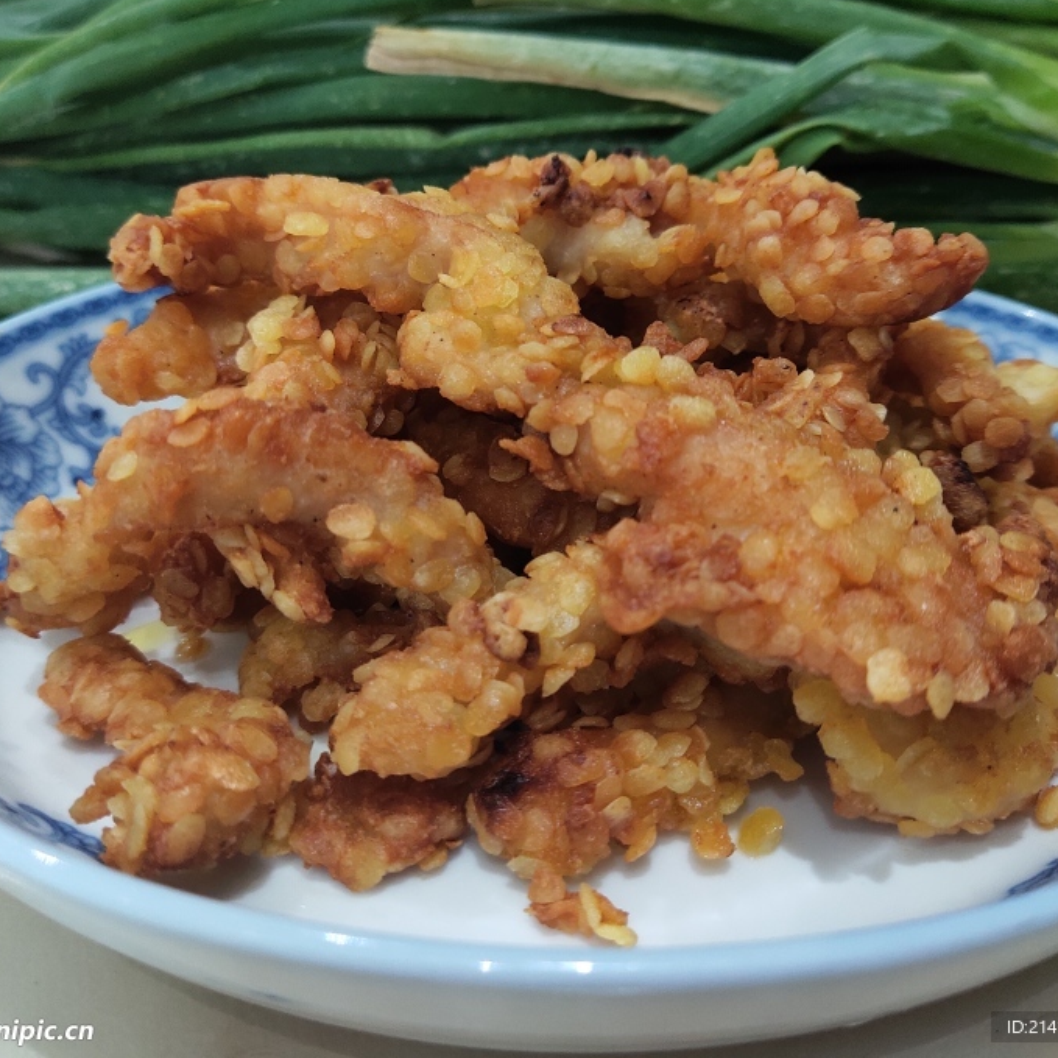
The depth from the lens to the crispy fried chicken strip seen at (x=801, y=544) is 6.8 inches.
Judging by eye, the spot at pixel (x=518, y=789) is 7.1 inches from the camera.
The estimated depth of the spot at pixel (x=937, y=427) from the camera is 8.8 inches.
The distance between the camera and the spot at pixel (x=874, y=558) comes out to 6.8 inches.
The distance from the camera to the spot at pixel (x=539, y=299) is 7.8 inches.
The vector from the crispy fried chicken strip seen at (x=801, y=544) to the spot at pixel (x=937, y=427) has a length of 2.4 inches.
